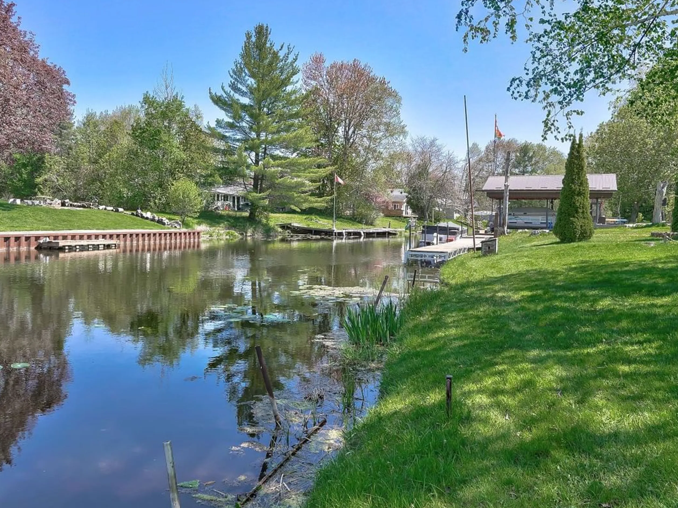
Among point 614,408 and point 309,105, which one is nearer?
point 614,408

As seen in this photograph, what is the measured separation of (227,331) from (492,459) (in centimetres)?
760

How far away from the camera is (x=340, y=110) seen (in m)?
54.1

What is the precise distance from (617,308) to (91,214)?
34.5 m

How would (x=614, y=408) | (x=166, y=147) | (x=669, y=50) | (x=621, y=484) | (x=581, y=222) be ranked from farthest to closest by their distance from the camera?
1. (x=166, y=147)
2. (x=581, y=222)
3. (x=669, y=50)
4. (x=614, y=408)
5. (x=621, y=484)

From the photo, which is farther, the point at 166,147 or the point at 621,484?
the point at 166,147

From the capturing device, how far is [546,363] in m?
5.86

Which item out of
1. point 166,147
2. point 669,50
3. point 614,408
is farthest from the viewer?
point 166,147

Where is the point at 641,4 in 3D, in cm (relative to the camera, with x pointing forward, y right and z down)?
(848, 528, -436)

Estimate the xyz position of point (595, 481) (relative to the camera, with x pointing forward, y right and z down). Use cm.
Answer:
(340, 173, 153)

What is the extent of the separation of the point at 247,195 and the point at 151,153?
28.7 feet

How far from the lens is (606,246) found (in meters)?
15.5

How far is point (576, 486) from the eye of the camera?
3382 mm

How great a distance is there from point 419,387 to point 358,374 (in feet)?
6.99

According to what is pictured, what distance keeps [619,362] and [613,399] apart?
1.05 metres

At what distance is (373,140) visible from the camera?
2169 inches

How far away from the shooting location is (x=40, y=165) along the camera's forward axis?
141 feet

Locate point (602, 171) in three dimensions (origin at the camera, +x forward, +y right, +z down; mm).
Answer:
(44950, 24030, -7607)

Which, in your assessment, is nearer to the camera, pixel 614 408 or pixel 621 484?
pixel 621 484

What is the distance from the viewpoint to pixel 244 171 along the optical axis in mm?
44183

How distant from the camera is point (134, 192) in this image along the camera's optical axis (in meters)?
41.7

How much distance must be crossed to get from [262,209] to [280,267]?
82.1ft

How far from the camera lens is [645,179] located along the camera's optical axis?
39818mm
